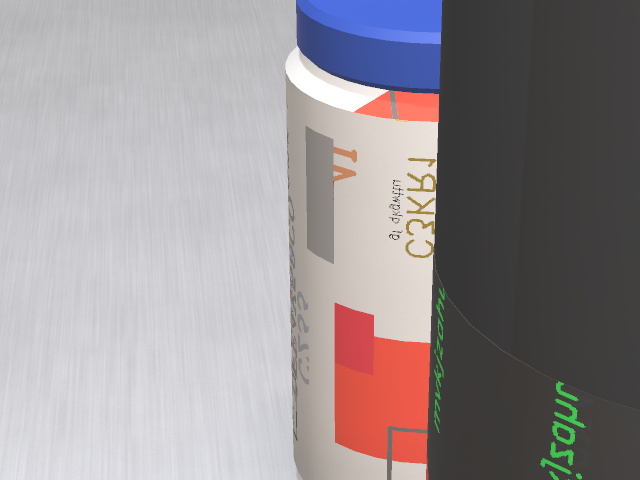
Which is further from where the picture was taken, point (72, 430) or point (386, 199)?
point (72, 430)

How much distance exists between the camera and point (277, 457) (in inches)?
16.79

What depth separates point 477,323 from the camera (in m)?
0.193

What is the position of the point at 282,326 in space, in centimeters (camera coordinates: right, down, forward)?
(-1.3, 3.0, 49.3)

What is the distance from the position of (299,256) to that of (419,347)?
0.040 m

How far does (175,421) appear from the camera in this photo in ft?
1.455

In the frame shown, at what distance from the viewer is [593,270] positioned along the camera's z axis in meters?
0.172

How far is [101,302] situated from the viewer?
0.509 meters

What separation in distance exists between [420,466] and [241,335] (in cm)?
12.7

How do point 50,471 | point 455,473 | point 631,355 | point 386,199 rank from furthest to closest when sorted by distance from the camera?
point 50,471
point 386,199
point 455,473
point 631,355

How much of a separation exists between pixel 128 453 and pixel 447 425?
0.773 feet

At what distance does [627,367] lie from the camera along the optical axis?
17.4 centimetres

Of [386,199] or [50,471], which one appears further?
[50,471]

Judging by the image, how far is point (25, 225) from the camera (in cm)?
56.3

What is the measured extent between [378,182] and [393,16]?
39mm

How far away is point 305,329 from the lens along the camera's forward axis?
14.96 inches

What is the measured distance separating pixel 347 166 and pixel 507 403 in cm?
15.9

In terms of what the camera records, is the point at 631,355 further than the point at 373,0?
No

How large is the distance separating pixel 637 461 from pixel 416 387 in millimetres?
187

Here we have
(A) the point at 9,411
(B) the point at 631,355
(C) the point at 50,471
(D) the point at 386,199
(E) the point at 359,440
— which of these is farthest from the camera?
(A) the point at 9,411

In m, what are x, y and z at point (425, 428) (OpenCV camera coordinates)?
(0.027, 0.049, 0.371)

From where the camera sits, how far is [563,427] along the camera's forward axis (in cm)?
18.4

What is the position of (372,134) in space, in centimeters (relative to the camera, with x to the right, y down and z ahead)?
(1.2, -2.5, 33.6)
